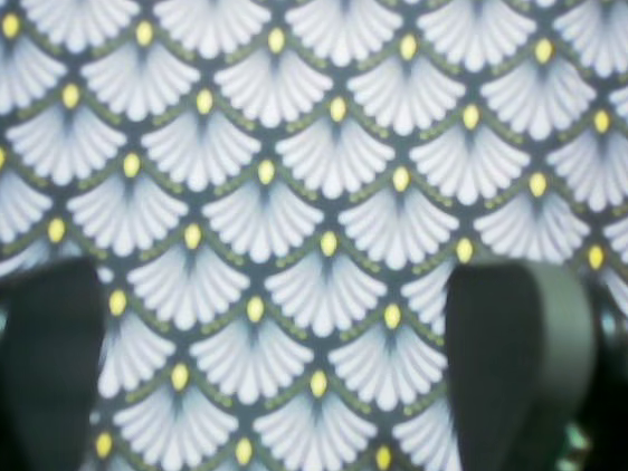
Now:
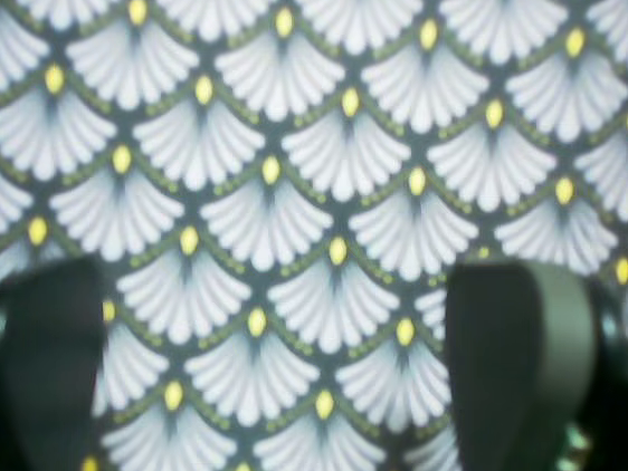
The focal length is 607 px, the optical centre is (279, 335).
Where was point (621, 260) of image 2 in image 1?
[594, 247]
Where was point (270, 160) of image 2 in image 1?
[266, 162]
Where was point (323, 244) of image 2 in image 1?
[315, 238]
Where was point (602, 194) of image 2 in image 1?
[573, 187]
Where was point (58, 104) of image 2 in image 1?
[74, 118]
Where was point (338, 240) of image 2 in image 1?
[328, 234]
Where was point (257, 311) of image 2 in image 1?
[255, 300]
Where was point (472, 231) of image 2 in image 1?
[452, 223]
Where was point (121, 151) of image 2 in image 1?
[130, 158]
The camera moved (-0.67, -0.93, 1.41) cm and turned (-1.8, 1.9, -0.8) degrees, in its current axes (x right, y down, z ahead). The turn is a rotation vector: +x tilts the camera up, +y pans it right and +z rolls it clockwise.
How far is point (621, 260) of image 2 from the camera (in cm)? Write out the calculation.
Match in image 1: (594, 247)
Lens distortion: small
Without the rotation = (594, 247) rotated by (1.8, -1.9, 0.8) degrees = (572, 233)
Parallax in x = 572 − 621 = -49 px
Pixels from centre = 572 − 279 = 293 px
Depth = (focal length × move right − pixels from centre × move ahead) / parallax = (607 × (-0.67) − 293 × 1.41) / (-49) = (-406.69 − 413.13) / (-49) = -819.82 / (-49) = 16.7 cm
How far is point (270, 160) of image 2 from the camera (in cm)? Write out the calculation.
Match in image 1: (266, 162)
Lens distortion: small
Without the rotation = (266, 162) rotated by (1.8, -1.9, 0.8) degrees = (248, 141)
Parallax in x = 248 − 270 = -22 px
Pixels from centre = 248 − 279 = -31 px
Depth = (focal length × move right − pixels from centre × move ahead) / parallax = (607 × (-0.67) − (-31) × 1.41) / (-22) = (-406.69 − (-43.71)) / (-22) = -362.98 / (-22) = 16.5 cm
